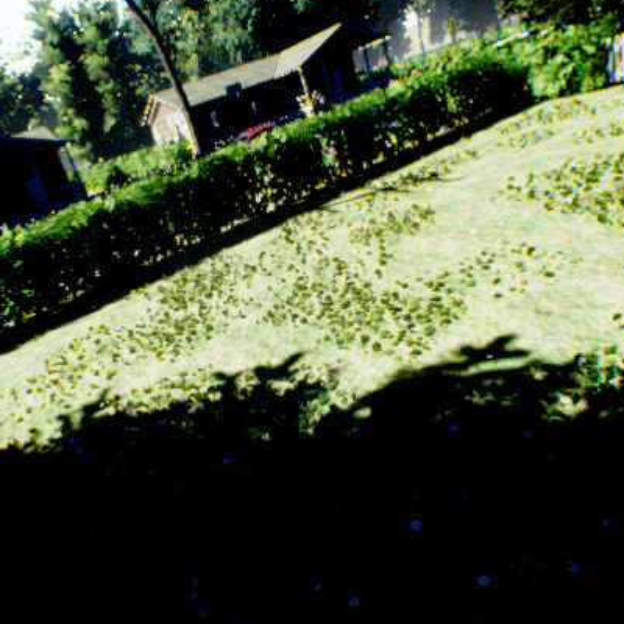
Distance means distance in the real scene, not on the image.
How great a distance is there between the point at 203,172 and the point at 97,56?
75.3 metres

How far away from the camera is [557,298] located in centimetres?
593

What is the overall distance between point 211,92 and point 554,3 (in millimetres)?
32345

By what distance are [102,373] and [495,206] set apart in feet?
24.0

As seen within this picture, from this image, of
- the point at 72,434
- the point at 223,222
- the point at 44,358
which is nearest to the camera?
the point at 72,434

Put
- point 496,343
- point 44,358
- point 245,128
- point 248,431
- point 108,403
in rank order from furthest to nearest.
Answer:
point 245,128 → point 44,358 → point 108,403 → point 496,343 → point 248,431

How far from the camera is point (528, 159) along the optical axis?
38.1 feet

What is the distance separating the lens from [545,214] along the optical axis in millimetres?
8356

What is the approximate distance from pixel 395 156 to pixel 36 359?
12.6 meters

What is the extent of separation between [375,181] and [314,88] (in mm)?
42276

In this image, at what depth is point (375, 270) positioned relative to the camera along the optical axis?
7976 mm

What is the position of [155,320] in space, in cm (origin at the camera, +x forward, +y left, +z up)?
(890, 290, -16)

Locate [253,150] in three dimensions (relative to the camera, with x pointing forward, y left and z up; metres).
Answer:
(13.79, 1.67, 4.49)

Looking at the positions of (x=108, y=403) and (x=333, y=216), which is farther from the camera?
(x=333, y=216)

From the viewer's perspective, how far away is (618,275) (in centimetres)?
605

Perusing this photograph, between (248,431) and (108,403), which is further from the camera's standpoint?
(108,403)

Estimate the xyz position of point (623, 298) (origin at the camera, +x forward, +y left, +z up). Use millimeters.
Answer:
(5595, -3151, 136)

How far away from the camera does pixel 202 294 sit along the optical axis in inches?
374

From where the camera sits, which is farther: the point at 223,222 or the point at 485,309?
the point at 223,222

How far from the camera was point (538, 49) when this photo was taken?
16.9 metres

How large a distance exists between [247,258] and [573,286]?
21.6 feet

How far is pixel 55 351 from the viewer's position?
888 centimetres

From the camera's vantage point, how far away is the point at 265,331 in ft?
23.6
